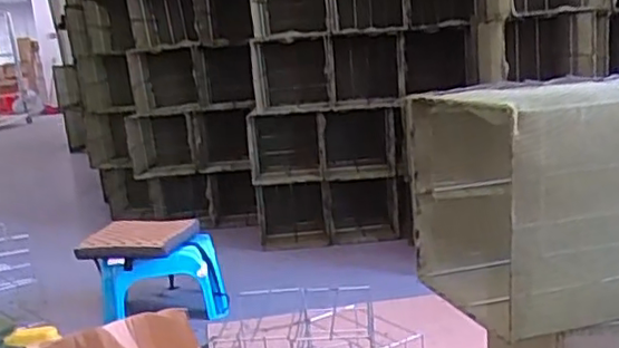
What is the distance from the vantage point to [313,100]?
2.737 meters

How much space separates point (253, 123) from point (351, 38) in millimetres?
474

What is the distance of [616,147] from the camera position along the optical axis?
2.529ft

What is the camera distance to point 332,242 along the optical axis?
276.7 cm

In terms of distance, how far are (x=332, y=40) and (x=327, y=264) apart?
2.593ft

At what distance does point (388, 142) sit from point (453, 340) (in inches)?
48.92

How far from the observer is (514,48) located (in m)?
2.259

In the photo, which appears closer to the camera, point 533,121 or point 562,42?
point 533,121

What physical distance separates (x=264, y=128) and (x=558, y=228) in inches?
78.38

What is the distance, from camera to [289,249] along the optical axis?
8.434 feet

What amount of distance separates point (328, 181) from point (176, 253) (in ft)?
2.649

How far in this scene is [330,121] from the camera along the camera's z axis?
101.95 inches

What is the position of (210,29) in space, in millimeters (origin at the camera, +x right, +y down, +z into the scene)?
(-387, -559, 2862)

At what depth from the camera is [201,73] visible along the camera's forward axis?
293.7cm

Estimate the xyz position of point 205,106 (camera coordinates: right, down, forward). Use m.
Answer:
(-0.421, -0.269, 2.941)

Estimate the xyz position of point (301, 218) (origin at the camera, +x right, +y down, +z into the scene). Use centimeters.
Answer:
(-3.1, 18.2, 287.2)

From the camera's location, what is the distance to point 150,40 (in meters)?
2.841

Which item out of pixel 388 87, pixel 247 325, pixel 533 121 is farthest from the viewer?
pixel 388 87

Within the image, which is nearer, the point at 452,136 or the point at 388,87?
the point at 452,136

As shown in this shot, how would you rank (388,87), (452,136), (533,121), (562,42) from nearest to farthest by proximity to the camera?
(533,121), (452,136), (562,42), (388,87)

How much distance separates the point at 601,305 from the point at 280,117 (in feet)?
6.193

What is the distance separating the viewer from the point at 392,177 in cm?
260.9
